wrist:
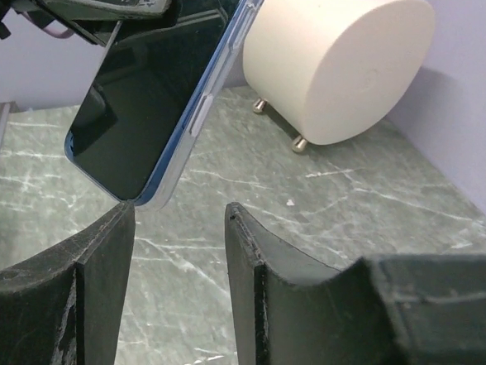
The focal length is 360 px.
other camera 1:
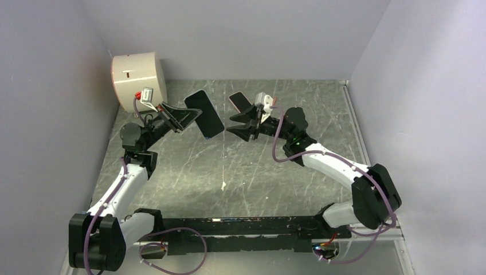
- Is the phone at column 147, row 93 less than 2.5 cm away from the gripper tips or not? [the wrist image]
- No.
